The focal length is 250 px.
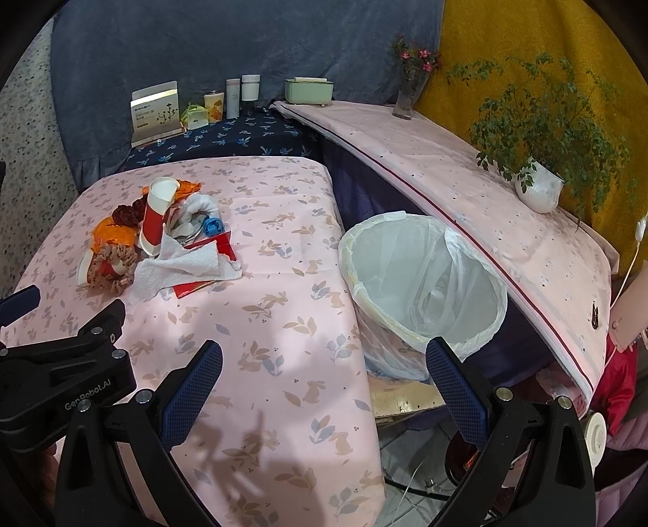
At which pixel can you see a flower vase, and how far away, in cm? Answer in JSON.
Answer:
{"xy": [407, 97], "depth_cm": 94.5}

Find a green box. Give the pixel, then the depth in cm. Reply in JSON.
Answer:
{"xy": [310, 90], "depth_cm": 82.8}

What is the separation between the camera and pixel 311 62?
0.850 m

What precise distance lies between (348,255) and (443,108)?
114.0cm

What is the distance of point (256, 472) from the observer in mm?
158

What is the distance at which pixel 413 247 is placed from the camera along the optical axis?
44.4 centimetres

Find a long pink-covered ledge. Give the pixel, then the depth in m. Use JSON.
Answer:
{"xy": [486, 194], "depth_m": 0.518}

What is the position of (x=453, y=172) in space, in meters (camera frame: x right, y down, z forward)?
(0.341, -0.269, 0.571)

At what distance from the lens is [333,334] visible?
10.24 inches

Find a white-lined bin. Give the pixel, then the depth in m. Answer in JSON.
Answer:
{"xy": [421, 283], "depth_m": 0.475}

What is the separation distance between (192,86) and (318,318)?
1.104 metres

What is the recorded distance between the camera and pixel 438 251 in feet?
1.374

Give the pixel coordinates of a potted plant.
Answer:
(538, 186)

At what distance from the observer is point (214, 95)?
30.22 inches

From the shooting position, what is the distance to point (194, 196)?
338 mm

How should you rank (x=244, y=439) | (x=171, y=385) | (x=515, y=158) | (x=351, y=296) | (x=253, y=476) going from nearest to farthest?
(x=171, y=385) < (x=253, y=476) < (x=244, y=439) < (x=351, y=296) < (x=515, y=158)

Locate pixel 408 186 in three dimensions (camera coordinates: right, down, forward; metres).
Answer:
(0.171, -0.178, 0.477)

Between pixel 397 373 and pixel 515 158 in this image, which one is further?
pixel 515 158

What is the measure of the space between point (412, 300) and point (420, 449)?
717mm

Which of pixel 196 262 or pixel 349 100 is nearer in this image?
pixel 196 262

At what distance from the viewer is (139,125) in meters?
0.679

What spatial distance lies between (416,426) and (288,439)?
2.782ft
